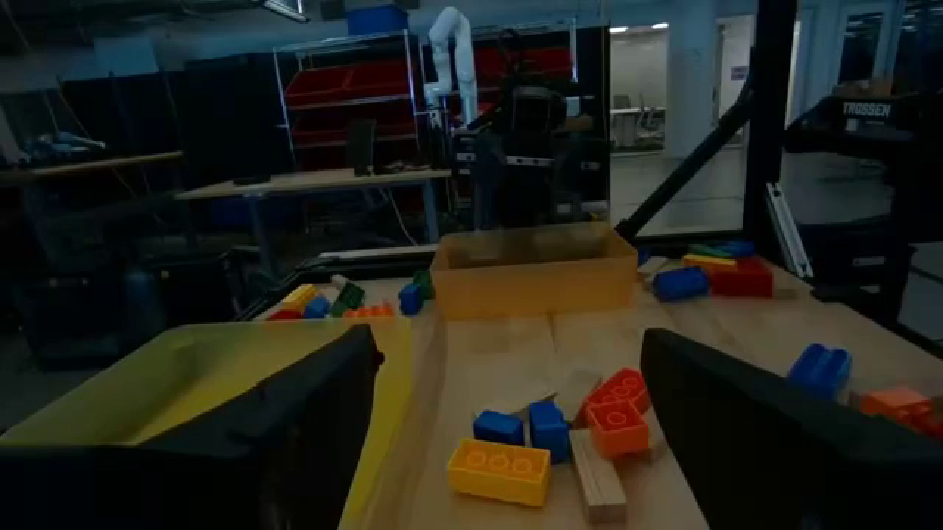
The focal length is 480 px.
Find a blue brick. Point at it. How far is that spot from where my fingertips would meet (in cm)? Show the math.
Where the fingertips would meet: at (519, 352), depth ~ 11.0 cm
Blue brick: at (498, 427), depth ~ 34.3 cm
Forward = object depth - fingertip depth = 34.3 - 11.0 = 23.3 cm
Right of the fingertips ~ 0.7 cm
Down from the fingertips ~ 9.5 cm
Distance = sqrt(forward**2 + right**2 + down**2) = sqrt(23.3**2 + 0.7**2 + 9.5**2) = 25.2 cm
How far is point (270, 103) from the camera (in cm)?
380.5
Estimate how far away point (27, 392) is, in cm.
234.9
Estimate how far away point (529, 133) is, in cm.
57.9
